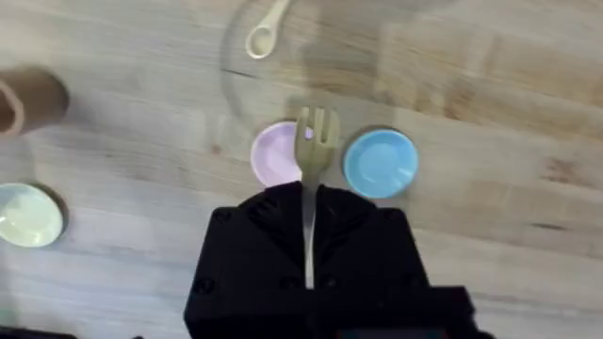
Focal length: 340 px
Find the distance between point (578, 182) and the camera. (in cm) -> 39.8 cm
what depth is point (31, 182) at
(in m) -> 0.376 m
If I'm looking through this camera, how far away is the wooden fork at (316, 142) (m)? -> 0.195 m
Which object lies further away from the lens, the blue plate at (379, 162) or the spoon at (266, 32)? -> the blue plate
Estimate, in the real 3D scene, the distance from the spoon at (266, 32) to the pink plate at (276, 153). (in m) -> 0.121 m
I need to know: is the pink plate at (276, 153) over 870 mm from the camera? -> nope
